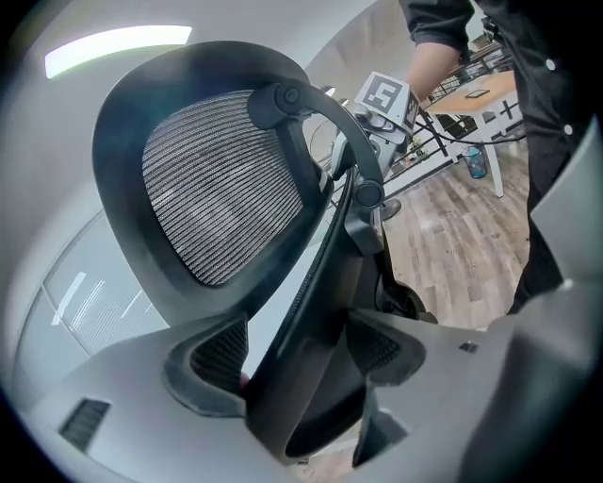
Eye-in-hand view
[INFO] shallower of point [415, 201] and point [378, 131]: point [378, 131]
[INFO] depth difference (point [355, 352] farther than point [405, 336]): 2.5 centimetres
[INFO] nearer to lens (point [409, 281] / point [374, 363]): point [374, 363]
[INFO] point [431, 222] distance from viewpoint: 100.5 centimetres
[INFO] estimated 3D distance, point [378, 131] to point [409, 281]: 107.8 centimetres
